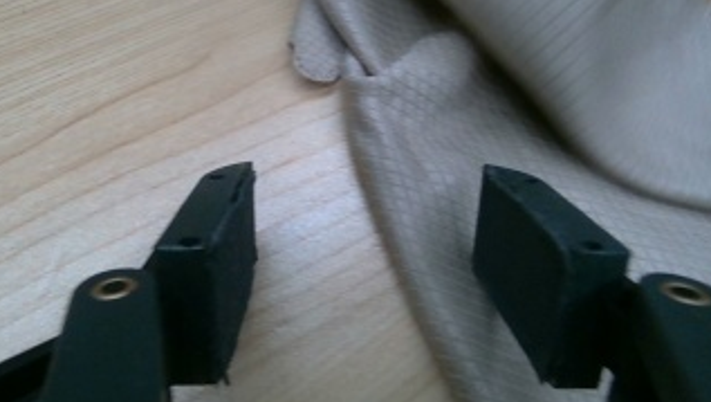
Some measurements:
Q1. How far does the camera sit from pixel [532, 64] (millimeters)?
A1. 104 mm.

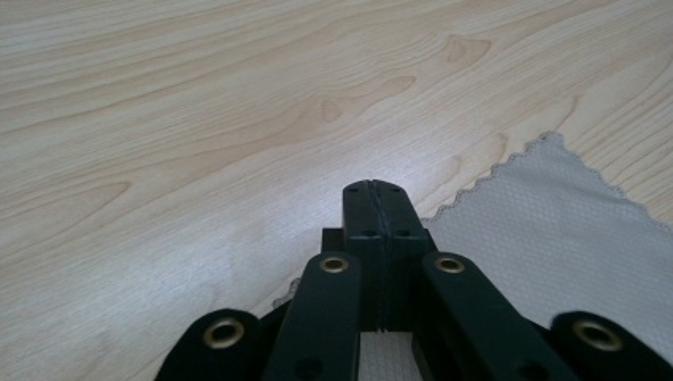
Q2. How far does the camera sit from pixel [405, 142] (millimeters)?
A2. 182 mm.

